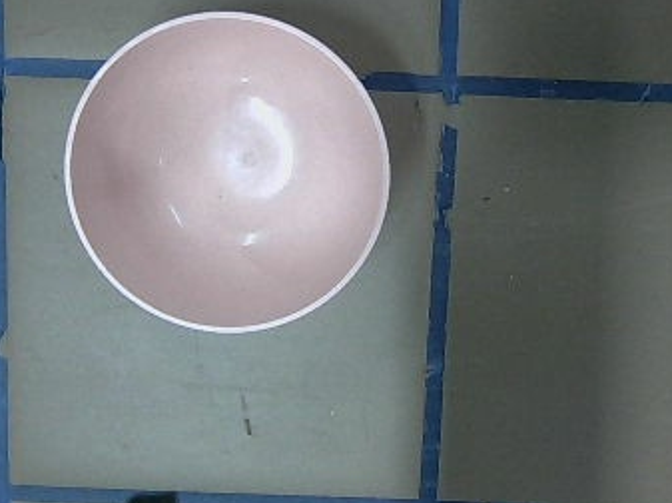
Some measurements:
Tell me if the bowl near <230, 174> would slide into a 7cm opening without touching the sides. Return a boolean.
false
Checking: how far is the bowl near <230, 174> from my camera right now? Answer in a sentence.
The depth at the bowl near <230, 174> is 48.8cm.
